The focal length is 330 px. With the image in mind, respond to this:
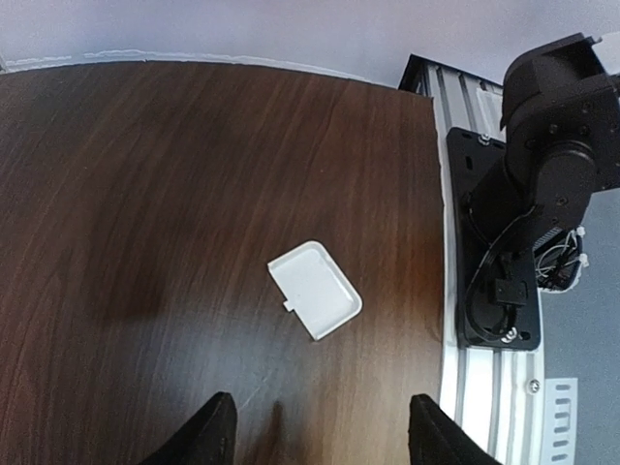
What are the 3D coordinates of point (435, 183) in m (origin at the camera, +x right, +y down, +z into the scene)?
(0.097, -0.048, 0.255)

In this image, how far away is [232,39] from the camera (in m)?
0.330

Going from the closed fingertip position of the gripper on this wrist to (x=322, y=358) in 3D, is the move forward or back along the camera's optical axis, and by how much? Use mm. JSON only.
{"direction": "forward", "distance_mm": 94}

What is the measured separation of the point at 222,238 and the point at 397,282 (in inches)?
4.80

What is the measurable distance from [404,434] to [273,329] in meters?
0.104

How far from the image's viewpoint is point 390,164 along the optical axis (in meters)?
0.259

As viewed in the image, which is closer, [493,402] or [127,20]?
[493,402]

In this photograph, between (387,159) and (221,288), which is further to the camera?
(387,159)

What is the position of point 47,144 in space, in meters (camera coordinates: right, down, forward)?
(-0.270, -0.097, 0.239)

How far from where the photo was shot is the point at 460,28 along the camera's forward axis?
0.936 feet

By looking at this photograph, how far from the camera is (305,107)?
28.0 cm

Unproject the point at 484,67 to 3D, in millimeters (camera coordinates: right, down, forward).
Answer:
(201, -211, 321)

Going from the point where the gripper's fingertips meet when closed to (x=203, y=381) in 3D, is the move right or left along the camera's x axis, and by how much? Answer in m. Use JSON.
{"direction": "left", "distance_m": 0.069}

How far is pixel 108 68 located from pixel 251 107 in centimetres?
20.7

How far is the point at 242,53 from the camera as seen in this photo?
0.347 meters

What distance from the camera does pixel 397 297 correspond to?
0.684ft

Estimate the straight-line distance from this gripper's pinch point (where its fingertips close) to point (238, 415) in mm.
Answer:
100

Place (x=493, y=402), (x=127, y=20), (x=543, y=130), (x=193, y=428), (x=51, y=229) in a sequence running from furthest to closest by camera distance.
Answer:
(x=127, y=20) > (x=51, y=229) > (x=493, y=402) > (x=543, y=130) > (x=193, y=428)

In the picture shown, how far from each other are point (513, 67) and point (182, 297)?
0.248 metres

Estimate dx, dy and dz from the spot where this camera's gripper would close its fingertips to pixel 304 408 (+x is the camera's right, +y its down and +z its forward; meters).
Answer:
(-0.009, 0.044, 0.080)

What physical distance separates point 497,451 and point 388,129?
272 millimetres

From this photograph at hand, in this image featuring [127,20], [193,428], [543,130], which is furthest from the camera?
[127,20]

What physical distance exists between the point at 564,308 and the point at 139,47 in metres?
0.549

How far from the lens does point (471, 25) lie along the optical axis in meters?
0.279

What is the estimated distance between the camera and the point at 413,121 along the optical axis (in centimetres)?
28.6

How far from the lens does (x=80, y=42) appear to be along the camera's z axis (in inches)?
12.46

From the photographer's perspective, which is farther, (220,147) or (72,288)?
(220,147)
